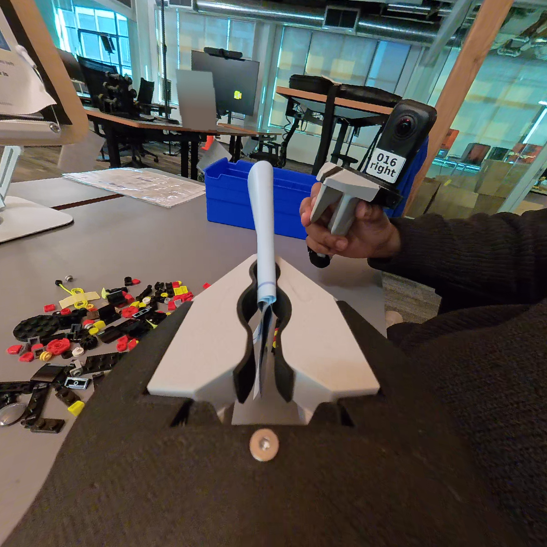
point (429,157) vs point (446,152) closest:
Point (429,157)
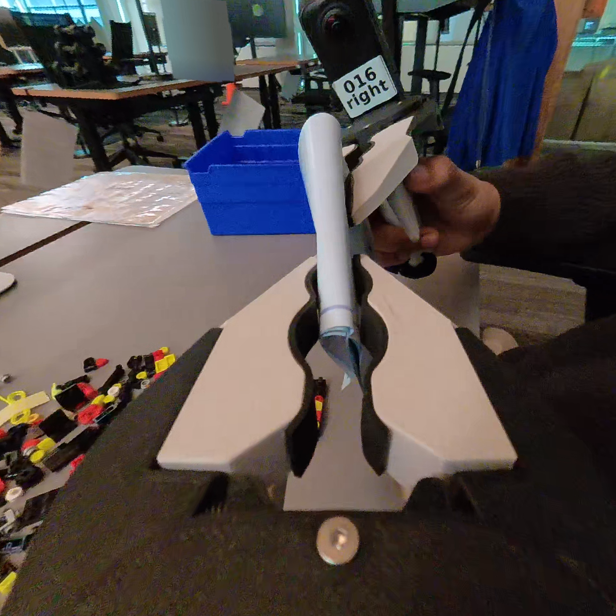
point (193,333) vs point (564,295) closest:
Point (193,333)
